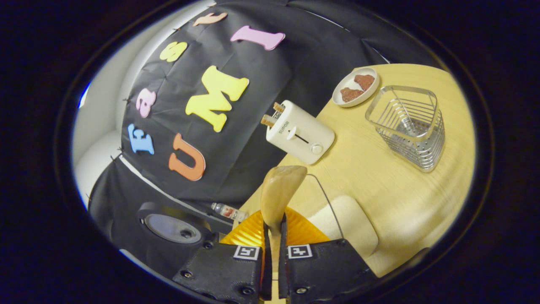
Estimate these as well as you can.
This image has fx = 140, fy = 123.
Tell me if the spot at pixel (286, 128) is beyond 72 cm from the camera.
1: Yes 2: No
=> 2
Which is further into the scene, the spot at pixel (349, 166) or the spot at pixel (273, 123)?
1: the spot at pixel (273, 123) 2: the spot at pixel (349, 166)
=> 1
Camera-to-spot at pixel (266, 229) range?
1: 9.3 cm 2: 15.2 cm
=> 1
